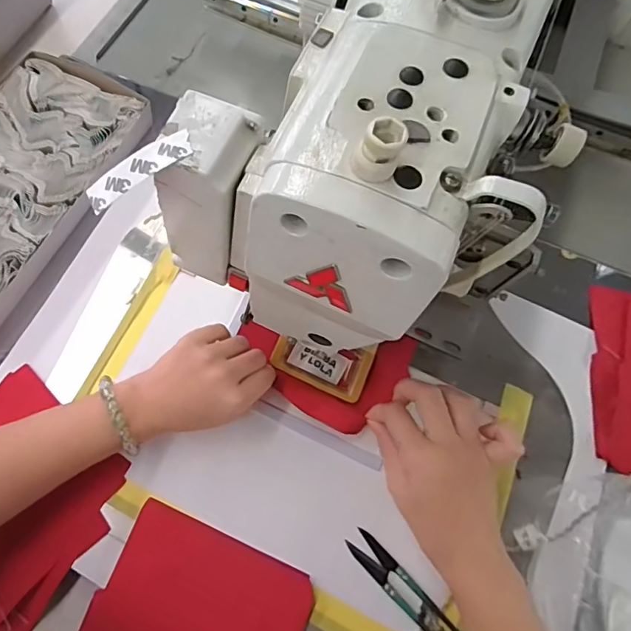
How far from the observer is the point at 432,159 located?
231 mm

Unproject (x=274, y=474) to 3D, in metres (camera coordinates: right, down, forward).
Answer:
(-0.040, 0.132, 0.422)

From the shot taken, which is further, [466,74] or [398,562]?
[398,562]

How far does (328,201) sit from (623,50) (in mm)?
657

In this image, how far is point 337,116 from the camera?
0.764 feet

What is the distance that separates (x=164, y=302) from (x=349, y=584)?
27.9 centimetres

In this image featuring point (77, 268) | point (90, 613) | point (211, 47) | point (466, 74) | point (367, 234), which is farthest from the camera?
point (211, 47)

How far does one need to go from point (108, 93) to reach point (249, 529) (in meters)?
0.45

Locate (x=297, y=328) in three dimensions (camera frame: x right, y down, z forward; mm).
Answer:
(-17, 8, 359)

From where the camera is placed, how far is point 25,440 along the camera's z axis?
0.33 metres

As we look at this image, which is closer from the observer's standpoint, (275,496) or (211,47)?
(275,496)

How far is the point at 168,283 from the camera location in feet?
1.50

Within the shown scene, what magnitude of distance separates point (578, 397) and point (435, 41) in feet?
1.18

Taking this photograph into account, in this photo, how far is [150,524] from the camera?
0.39m

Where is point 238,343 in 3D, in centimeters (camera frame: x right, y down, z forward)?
(-6.5, 2.2, 39.0)

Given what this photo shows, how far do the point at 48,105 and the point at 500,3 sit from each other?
0.43 m

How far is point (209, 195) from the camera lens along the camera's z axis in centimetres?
23.6

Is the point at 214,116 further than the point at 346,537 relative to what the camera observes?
No

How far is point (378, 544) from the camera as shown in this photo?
16.50 inches

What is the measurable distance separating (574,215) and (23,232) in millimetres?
564

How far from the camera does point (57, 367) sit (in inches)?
16.29

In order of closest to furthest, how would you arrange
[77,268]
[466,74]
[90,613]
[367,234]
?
[367,234] → [466,74] → [90,613] → [77,268]

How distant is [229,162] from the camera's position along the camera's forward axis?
0.23 metres
